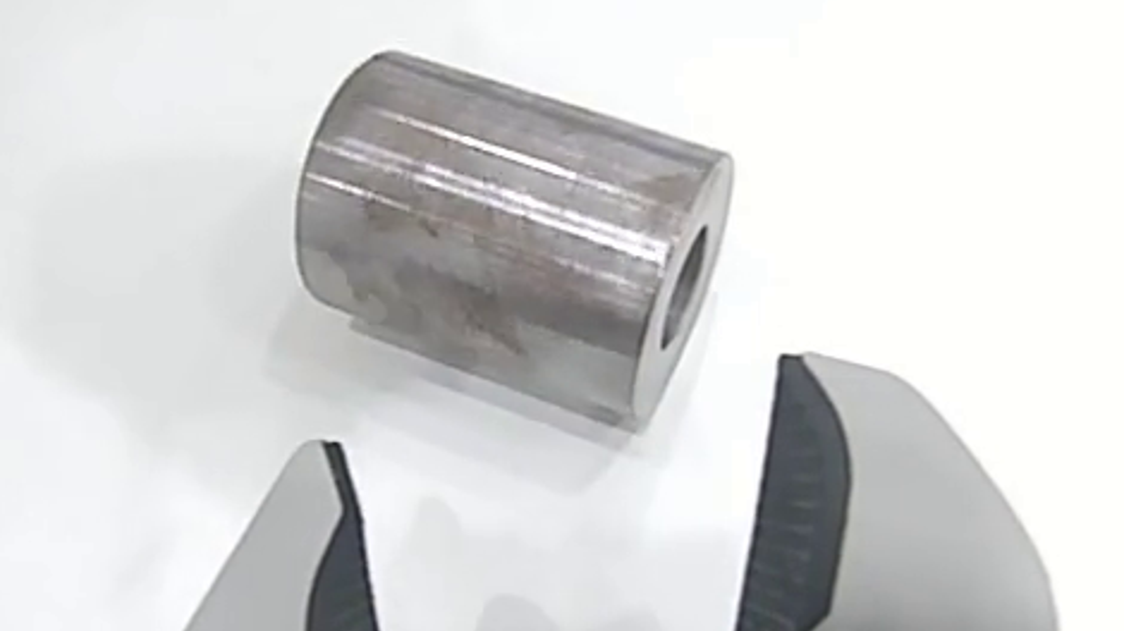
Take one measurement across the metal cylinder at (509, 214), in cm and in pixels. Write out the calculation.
Actual size: about 3.9 cm
Edges: (460, 371), (547, 98)
Apparent size = sqrt((547 - 460)^2 + (371 - 98)^2) = 287 px
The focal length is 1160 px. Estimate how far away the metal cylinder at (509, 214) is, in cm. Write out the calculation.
Depth = focal length * actual size / apparent size = 1160 * 3.9 / 287 = 15.8 cm
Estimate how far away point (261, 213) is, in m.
0.188
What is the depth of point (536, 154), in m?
0.145
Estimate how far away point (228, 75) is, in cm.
19.7
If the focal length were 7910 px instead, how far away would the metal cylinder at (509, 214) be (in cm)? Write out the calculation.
Depth = focal length * actual size / apparent size = 7910 * 3.9 / 287 = 107.5 cm
